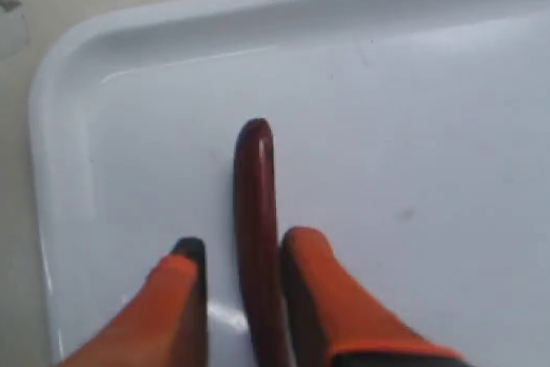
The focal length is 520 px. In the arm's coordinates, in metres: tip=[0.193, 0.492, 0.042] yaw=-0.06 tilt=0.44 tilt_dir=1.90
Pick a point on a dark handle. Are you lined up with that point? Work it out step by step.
Dark handle: pixel (255, 188)
Spot straight below the gripper: (260, 262)
Gap right in the picture ≈ -0.001 m
Gap up in the picture ≈ 0.020 m
Picture right, in the arm's axes = (cos(yaw), sin(yaw)) = (cos(-0.06), sin(-0.06)) = (0.998, -0.060)
Picture up, in the arm's axes = (-sin(yaw), cos(yaw)) = (0.060, 0.998)
Move = gap right × picture right + gap up × picture up = -0.001 × (0.998, -0.060) + 0.020 × (0.060, 0.998) = (0.000, 0.020) m
Target = tip + move = (0.193, 0.492) + (0.000, 0.020) = (0.193, 0.512) m
Distance to move = √(0.000² + 0.020²) = 0.02000 m
Lined up (within 0.02 m)? 0.02000 ≥ 0.02, so no
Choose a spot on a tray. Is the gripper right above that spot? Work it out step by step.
Tray: pixel (433, 114)
Spot straight below the gripper: (260, 262)
Gap right in the picture ≈ 0.050 m
Gap up in the picture ≈ 0.042 m
Picture right, in the arm's axes = (cos(yaw), sin(yaw)) = (cos(-0.06), sin(-0.06)) = (0.998, -0.060)
Picture up, in the arm's axes = (-sin(yaw), cos(yaw)) = (0.060, 0.998)
Move = gap right × picture right + gap up × picture up = 0.050 × (0.998, -0.060) + 0.042 × (0.060, 0.998) = (0.052, 0.039) m
Target = tip + move = (0.193, 0.492) + (0.052, 0.039) = (0.245, 0.531) m
Distance to move = √(0.052² + 0.039²) = 0.065 m
Lined up (within 0.02 m)? 0.065 ≥ 0.02, so no
